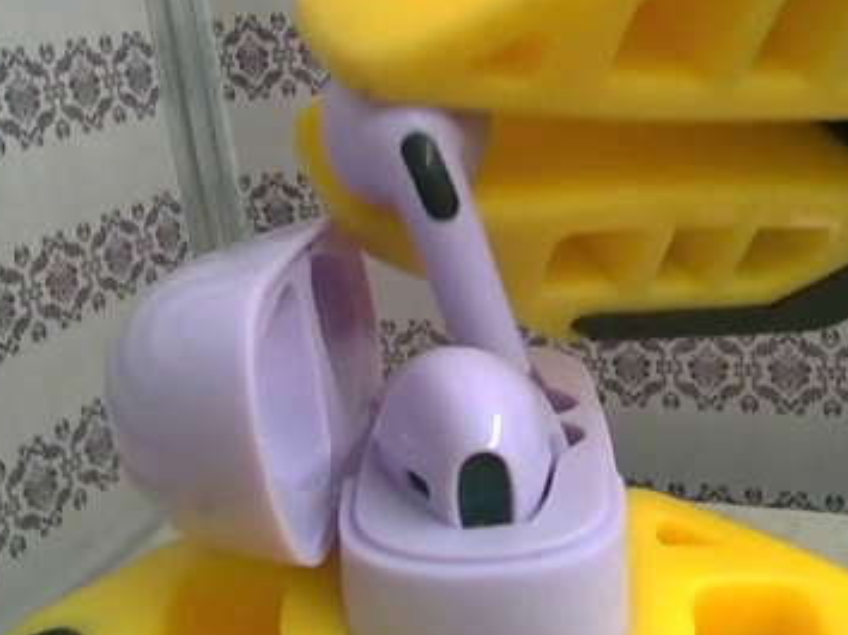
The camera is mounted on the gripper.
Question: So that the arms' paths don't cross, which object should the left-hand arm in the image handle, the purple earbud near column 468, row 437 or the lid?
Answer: the lid

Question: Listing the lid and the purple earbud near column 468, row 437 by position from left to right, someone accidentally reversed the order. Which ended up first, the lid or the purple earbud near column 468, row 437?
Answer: the purple earbud

